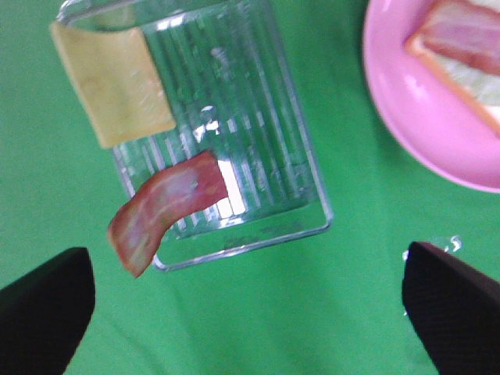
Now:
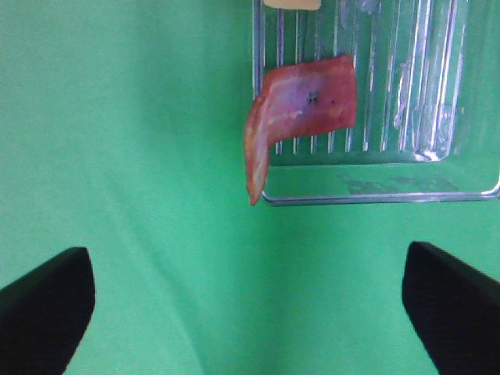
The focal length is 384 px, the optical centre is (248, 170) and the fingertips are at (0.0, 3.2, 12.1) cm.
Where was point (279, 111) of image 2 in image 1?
[169, 200]
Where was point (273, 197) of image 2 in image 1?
[169, 264]
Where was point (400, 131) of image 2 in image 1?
[267, 191]
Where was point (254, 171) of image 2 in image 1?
[130, 255]
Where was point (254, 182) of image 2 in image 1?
[131, 262]
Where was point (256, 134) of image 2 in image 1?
[125, 230]
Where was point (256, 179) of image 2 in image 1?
[135, 259]
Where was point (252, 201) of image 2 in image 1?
[135, 275]
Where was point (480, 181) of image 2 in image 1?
[316, 219]
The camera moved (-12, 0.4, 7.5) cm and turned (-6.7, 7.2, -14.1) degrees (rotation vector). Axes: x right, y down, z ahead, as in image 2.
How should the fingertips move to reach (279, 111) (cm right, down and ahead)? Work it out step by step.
In image 1: (169, 200)
Lens distortion: small
With the camera's turn undone = (169, 200) rotated by (6.7, -7.2, 14.1) degrees = (118, 129)
Shift in x = 118 - 279 = -161 px
Pixels from centre = 118 - 248 = -130 px
Depth = (focal length · move right - pixels from centre · move ahead) / shift = (384 · (-12) - (-130) · 7.5) / (-161) = (-4608 - (-975)) / (-161) = -3633 / (-161) = 22.6 cm
Right of the camera = (x - centre x) · depth / focal length = (279 - 248) · 22.6 / 384 = 1.8 cm
Down from the camera = (y - centre y) · depth / focal length = (111 - 170) · 22.6 / 384 = -3.5 cm
Offset = (right, down, depth) - fingertips = (1.8, -3.5, 22.6) - (0.0, 3.2, 12.1) = (1.8, -6.7, 10.5) cm
Is that point where the fingertips would close? no
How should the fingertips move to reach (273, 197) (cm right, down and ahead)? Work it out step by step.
In image 1: (169, 264)
Lens distortion: small
With the camera's turn undone = (169, 264) rotated by (6.7, -7.2, 14.1) degrees = (104, 192)
Shift in x = 104 - 273 = -169 px
Pixels from centre = 104 - 248 = -144 px
Depth = (focal length · move right - pixels from centre · move ahead) / shift = (384 · (-12) - (-144) · 7.5) / (-169) = (-4608 - (-1080)) / (-169) = -3528 / (-169) = 20.9 cm
Right of the camera = (x - centre x) · depth / focal length = (273 - 248) · 20.9 / 384 = 1.4 cm
Down from the camera = (y - centre y) · depth / focal length = (197 - 170) · 20.9 / 384 = 1.5 cm
Offset = (right, down, depth) - fingertips = (1.4, 1.5, 20.9) - (0.0, 3.2, 12.1) = (1.4, -1.7, 8.8) cm
Is that point where the fingertips would close? no
